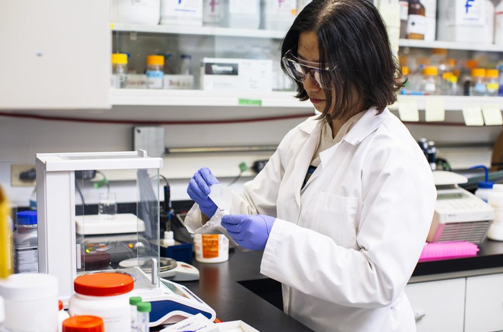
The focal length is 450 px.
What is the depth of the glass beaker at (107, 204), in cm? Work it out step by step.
Endpoints: (107, 192), (107, 219)
Actual span ≈ 9.4 cm
Span in pixels = 219 − 192 = 27 px
Distance = focal length × actual span ÷ span in pixels = 450 × 9.4 ÷ 27 = 156.7 cm
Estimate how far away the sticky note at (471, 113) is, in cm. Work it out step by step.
Endpoints: (463, 115), (482, 115)
Actual span ≈ 8.9 cm
Span in pixels = 482 − 463 = 19 px
Distance = focal length × actual span ÷ span in pixels = 450 × 8.9 ÷ 19 = 210.8 cm
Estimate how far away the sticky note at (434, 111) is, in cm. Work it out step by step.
Endpoints: (434, 97), (434, 121)
Actual span ≈ 10.6 cm
Span in pixels = 121 − 97 = 24 px
Distance = focal length × actual span ÷ span in pixels = 450 × 10.6 ÷ 24 = 198.8 cm
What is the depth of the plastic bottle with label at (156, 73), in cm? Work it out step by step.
Endpoints: (155, 54), (154, 88)
Actual span ≈ 13.3 cm
Span in pixels = √((155 − 154)² + (88 − 54)²) = 34 px
Distance = focal length × actual span ÷ span in pixels = 450 × 13.3 ÷ 34 = 176.0 cm
